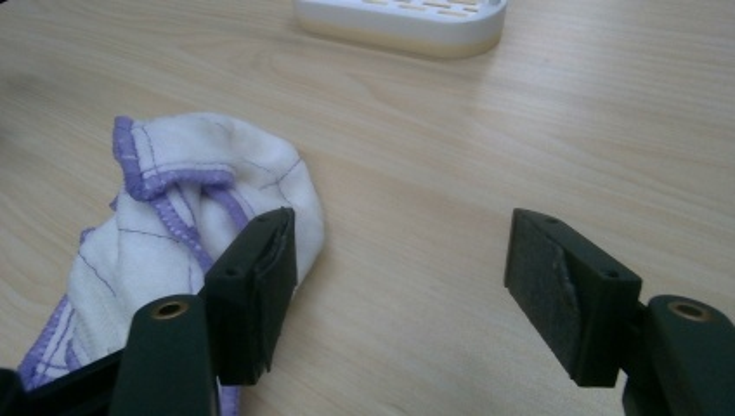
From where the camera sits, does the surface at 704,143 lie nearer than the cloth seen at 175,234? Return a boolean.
false
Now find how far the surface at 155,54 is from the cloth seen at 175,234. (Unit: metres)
0.251
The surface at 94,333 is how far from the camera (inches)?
5.2
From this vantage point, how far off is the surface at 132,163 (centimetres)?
13.7
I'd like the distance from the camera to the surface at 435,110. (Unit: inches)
8.8
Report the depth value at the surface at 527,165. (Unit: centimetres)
18.8
